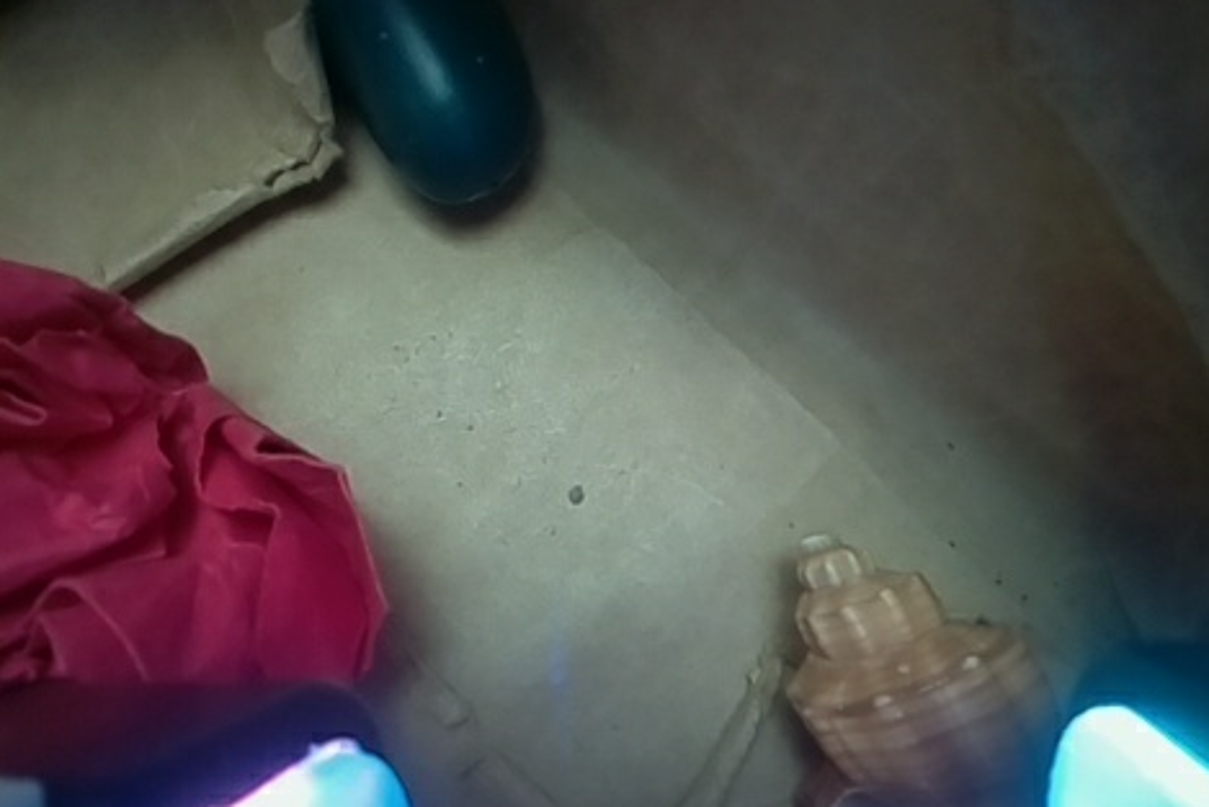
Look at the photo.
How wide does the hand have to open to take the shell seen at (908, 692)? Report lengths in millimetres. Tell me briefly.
For the shell seen at (908, 692), the width is 27 mm.
